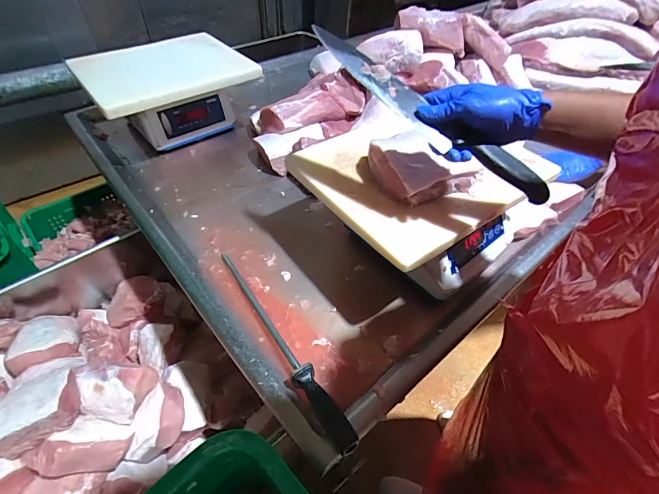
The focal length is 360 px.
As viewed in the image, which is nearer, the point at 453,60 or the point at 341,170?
the point at 341,170

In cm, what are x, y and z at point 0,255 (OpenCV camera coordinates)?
(-77.7, 2.0, 85.1)

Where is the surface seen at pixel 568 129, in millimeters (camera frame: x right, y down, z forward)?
(279, -137, 421)

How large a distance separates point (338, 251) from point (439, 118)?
1.115 feet

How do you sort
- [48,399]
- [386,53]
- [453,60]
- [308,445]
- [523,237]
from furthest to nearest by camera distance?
[453,60], [386,53], [523,237], [48,399], [308,445]

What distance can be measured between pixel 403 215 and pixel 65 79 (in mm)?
1866

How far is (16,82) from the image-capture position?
160.8cm

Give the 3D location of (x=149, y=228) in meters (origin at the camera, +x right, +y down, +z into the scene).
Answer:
(-0.369, -0.037, 0.736)

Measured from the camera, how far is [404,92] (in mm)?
462

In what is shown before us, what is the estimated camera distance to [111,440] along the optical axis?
630mm

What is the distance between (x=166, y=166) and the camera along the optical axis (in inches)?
36.62

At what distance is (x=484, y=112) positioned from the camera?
412 millimetres

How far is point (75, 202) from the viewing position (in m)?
1.37

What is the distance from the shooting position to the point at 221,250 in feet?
2.34

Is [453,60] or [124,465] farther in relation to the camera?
[453,60]

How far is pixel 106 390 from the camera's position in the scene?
2.167 ft

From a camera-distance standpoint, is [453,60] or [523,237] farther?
[453,60]

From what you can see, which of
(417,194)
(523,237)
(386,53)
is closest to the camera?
(417,194)

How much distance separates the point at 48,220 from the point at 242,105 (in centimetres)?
86.4

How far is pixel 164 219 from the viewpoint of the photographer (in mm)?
765

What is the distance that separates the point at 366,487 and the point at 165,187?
3.516 feet

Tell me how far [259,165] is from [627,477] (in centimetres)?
85.3

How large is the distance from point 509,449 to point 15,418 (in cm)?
76.4
